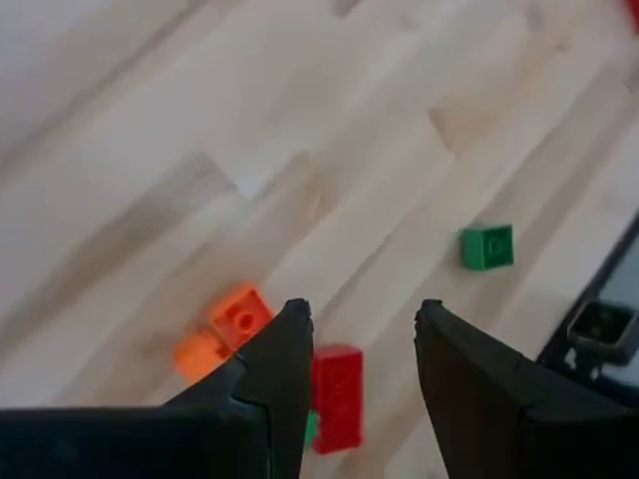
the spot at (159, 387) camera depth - 0.252 meters.
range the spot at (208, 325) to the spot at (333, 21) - 0.208 meters.
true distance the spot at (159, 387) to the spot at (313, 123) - 0.188 meters.
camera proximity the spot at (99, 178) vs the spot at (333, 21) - The spot at (99, 178).
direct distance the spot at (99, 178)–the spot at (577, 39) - 0.403 meters.
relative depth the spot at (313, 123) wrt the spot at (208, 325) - 0.041 meters.
